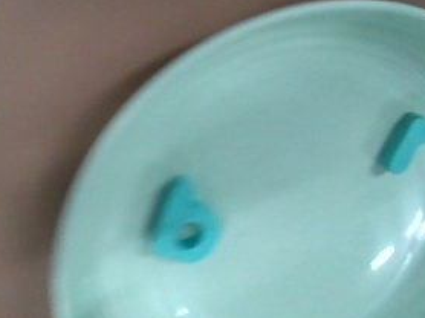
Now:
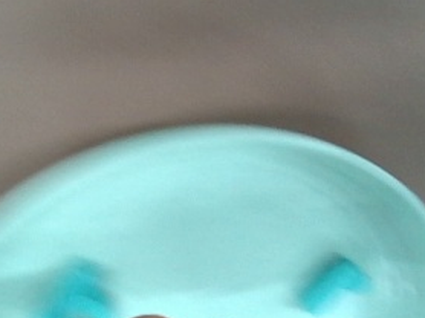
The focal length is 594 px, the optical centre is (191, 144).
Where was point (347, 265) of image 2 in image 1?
[417, 120]
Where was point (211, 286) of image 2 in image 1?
[297, 171]
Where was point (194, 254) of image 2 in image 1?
[274, 144]
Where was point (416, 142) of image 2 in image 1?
out of view
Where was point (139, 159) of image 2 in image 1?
[203, 65]
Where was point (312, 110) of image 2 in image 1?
out of view
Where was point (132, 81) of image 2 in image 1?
out of view
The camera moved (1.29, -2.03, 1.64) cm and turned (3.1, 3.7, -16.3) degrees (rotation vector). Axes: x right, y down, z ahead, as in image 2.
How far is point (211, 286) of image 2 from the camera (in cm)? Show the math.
Match in image 1: (297, 171)
Lens distortion: small
Corrected for the turn = (297, 171) rotated by (-3.1, -3.7, 16.3) degrees = (242, 226)
Parallax in y = 226 - 286 = -60 px
Pixels from centre = 226 - 144 = 82 px
Depth = (focal length * move down - pixels from centre * move ahead) / parallax = (594 * (-2.03) - 82 * 1.64) / (-60) = (-1205.82 - 134.48) / (-60) = -1340.3 / (-60) = 22.3 cm
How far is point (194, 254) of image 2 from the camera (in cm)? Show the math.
Match in image 1: (274, 144)
Lens distortion: small
Corrected for the turn = (274, 144) rotated by (-3.1, -3.7, 16.3) degrees = (228, 193)
Parallax in y = 193 - 254 = -61 px
Pixels from centre = 193 - 144 = 49 px
Depth = (focal length * move down - pixels from centre * move ahead) / parallax = (594 * (-2.03) - 49 * 1.64) / (-61) = (-1205.82 - 80.36) / (-61) = -1286.18 / (-61) = 21.1 cm
